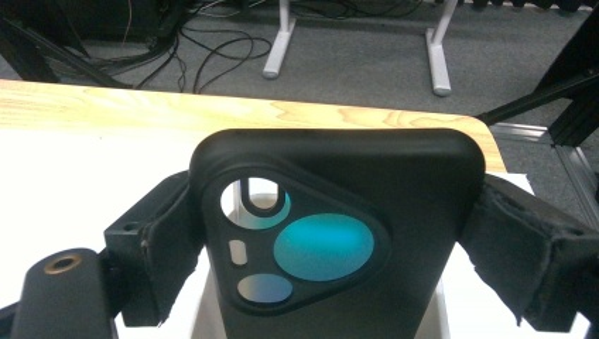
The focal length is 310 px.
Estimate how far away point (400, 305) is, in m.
0.100
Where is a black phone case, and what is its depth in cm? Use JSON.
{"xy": [338, 233], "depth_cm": 8.5}
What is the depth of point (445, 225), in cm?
8.5
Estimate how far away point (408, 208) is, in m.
0.082
